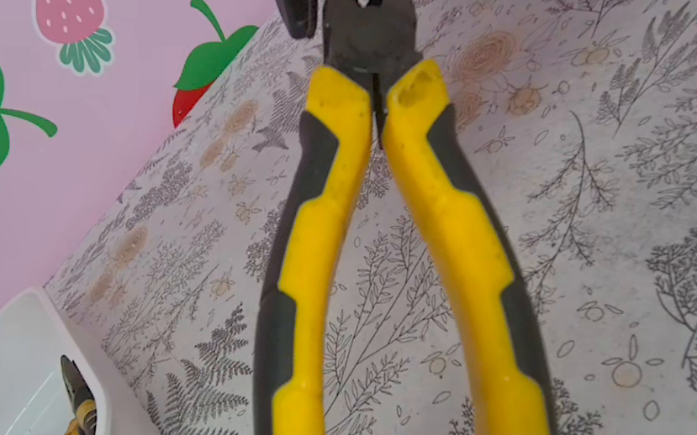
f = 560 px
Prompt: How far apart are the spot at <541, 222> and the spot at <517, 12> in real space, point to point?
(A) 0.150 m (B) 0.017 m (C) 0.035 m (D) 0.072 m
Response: A

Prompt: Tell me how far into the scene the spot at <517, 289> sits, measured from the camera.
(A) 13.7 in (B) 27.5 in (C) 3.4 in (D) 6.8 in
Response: C

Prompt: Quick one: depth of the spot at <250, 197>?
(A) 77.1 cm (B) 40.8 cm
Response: B

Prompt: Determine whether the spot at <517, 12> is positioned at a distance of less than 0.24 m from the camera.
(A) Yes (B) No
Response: B

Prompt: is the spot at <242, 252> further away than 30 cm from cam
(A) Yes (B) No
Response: A

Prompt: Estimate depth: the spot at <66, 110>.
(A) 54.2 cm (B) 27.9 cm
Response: A

